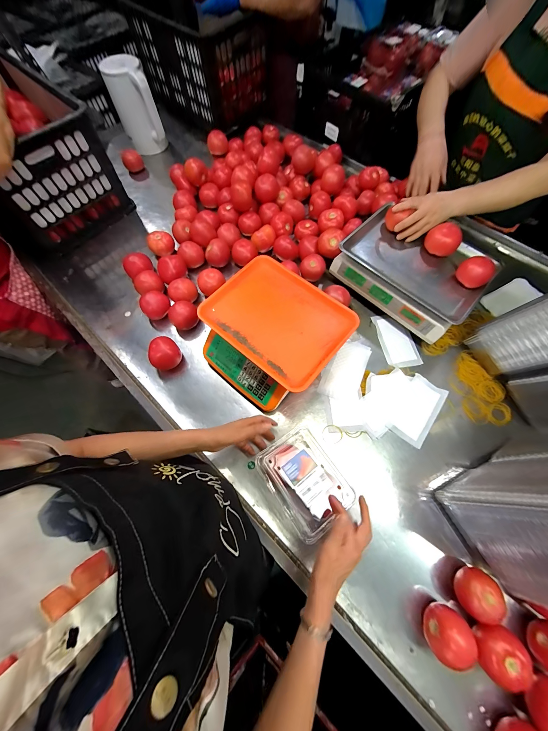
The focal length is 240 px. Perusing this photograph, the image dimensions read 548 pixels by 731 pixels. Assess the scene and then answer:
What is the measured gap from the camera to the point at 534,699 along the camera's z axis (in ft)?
1.251

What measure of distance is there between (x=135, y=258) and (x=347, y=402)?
2.295 feet

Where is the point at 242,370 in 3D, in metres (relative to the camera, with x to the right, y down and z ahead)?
(-0.072, 0.011, 0.554)

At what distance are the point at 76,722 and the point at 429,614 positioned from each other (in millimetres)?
533

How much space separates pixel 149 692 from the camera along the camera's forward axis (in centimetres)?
14.4

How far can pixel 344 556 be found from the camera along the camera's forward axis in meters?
0.367

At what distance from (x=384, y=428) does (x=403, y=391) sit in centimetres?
10.2

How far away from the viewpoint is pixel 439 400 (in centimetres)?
57.9

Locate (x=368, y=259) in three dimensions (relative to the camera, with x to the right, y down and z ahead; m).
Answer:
(0.246, -0.275, 0.626)

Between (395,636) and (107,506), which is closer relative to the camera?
(107,506)

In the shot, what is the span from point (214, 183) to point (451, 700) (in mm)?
1349

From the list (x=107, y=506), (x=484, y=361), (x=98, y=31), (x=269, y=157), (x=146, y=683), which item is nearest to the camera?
(x=146, y=683)

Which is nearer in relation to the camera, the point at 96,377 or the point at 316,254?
the point at 316,254

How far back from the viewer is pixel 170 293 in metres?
0.673

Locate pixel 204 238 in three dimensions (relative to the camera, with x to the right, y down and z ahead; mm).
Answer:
(-214, -395, 746)

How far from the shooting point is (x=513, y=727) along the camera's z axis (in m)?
0.371

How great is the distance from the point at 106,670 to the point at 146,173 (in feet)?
4.325

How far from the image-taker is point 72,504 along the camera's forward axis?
195 millimetres

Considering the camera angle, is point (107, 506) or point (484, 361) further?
point (484, 361)

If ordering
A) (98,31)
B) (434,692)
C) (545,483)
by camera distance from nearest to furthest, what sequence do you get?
1. (545,483)
2. (434,692)
3. (98,31)

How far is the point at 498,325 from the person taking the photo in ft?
1.745

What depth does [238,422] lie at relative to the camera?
18.42 inches
